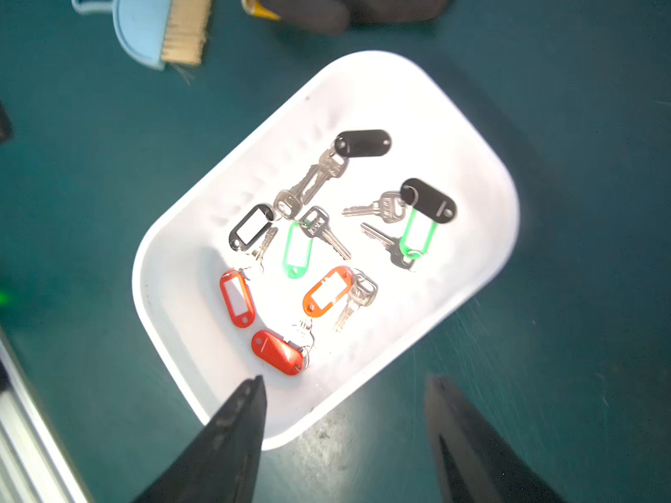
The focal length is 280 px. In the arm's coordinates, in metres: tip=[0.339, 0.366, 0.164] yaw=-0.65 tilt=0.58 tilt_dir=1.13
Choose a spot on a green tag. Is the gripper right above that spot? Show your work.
Green tag: at (299, 243)
Going straight down, the gripper lands at: (368, 326)
Offset right in the picture ≈ -0.061 m
Offset up in the picture ≈ 0.064 m
Picture right, in the arm's axes = (cos(yaw), sin(yaw)) = (cos(-0.65), sin(-0.65)) = (0.796, -0.605)
Picture up, in the arm's axes = (-sin(yaw), cos(yaw)) = (0.605, 0.796)
Move = offset right × picture right + offset up × picture up = -0.061 × (0.796, -0.605) + 0.064 × (0.605, 0.796) = (-0.010, 0.088) m
Goal = tip + move = (0.339, 0.366) + (-0.010, 0.088) = (0.329, 0.454) m
Length of the move = √((-0.010)² + 0.088²) = 0.089 m
Lined up (within 0.02 m)? 0.089 ≥ 0.02, so no
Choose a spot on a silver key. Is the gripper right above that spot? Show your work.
Silver key: at (313, 222)
Going straight down, the gripper lands at: (368, 326)
Offset right in the picture ≈ -0.048 m
Offset up in the picture ≈ 0.081 m
Picture right, in the arm's axes = (cos(yaw), sin(yaw)) = (cos(-0.65), sin(-0.65)) = (0.796, -0.605)
Picture up, in the arm's axes = (-sin(yaw), cos(yaw)) = (0.605, 0.796)
Move = offset right × picture right + offset up × picture up = -0.048 × (0.796, -0.605) + 0.081 × (0.605, 0.796) = (0.011, 0.094) m
Goal = tip + move = (0.339, 0.366) + (0.011, 0.094) = (0.350, 0.460) m
Length of the move = √(0.011² + 0.094²) = 0.095 m
Lined up (within 0.02 m)? 0.095 ≥ 0.02, so no
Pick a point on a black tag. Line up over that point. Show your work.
Black tag: at (430, 201)
Going straight down, the gripper lands at: (368, 326)
Offset right in the picture ≈ 0.051 m
Offset up in the picture ≈ 0.095 m
Picture right, in the arm's axes = (cos(yaw), sin(yaw)) = (cos(-0.65), sin(-0.65)) = (0.796, -0.605)
Picture up, in the arm's axes = (-sin(yaw), cos(yaw)) = (0.605, 0.796)
Move = offset right × picture right + offset up × picture up = 0.051 × (0.796, -0.605) + 0.095 × (0.605, 0.796) = (0.098, 0.045) m
Goal = tip + move = (0.339, 0.366) + (0.098, 0.045) = (0.437, 0.411) m
Length of the move = √(0.098² + 0.045²) = 0.108 m
Lined up already (within 0.02 m)? 0.108 ≥ 0.02, so no
